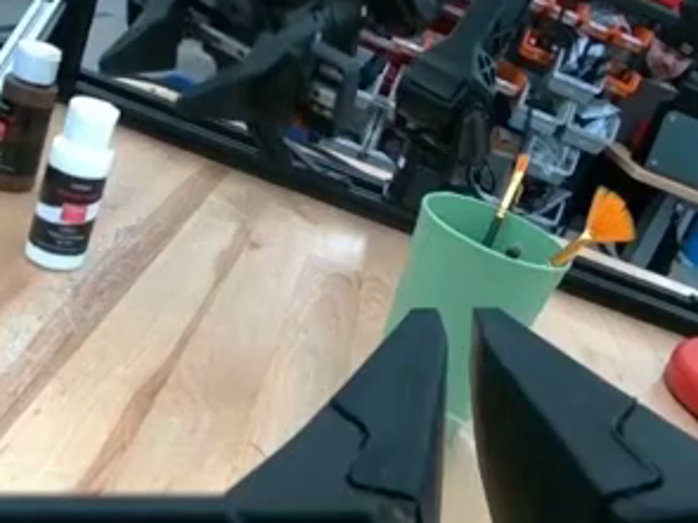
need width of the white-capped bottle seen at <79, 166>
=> 3.1cm
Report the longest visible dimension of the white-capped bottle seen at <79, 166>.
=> 10.3cm
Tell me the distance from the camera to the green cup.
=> 38.8cm
